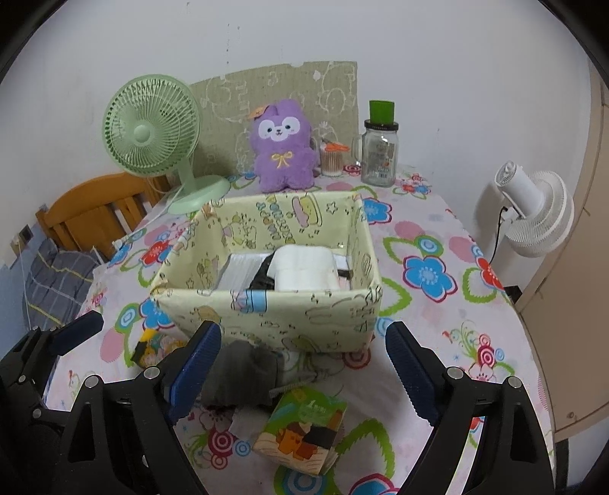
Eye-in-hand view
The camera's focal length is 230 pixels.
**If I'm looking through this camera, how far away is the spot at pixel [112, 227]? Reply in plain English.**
It's 67.7 cm away.

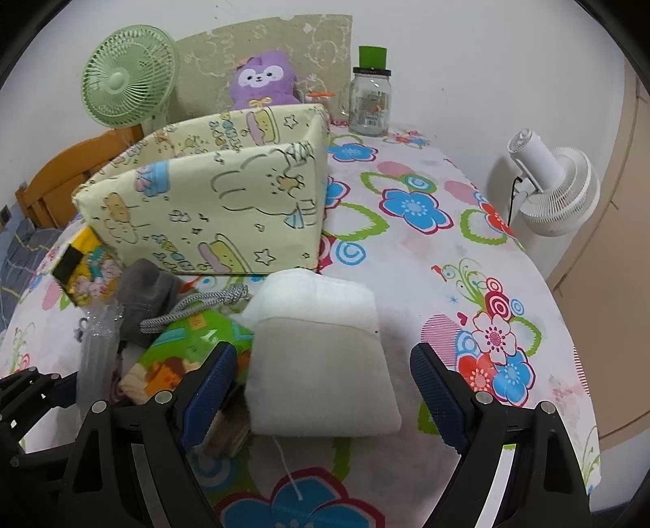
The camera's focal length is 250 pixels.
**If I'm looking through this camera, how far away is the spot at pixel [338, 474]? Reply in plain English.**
It's 9.7 cm away.

